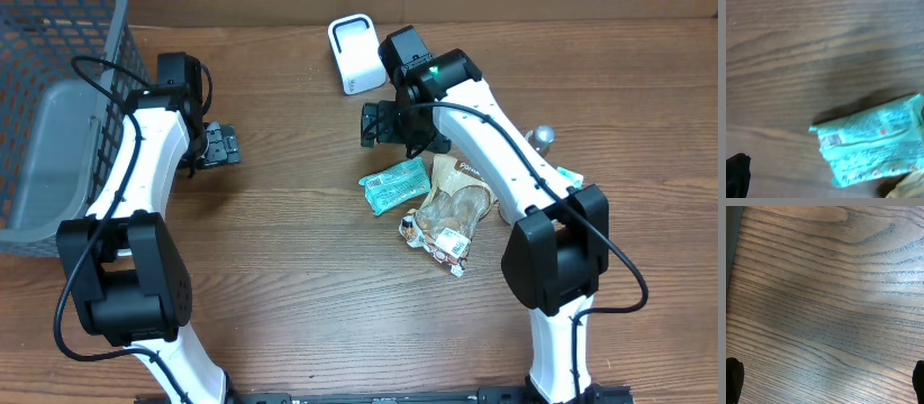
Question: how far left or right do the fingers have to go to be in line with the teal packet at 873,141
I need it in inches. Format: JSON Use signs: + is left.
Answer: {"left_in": -1.2}

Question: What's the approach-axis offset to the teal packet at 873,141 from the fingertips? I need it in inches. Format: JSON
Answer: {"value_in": 3.0}

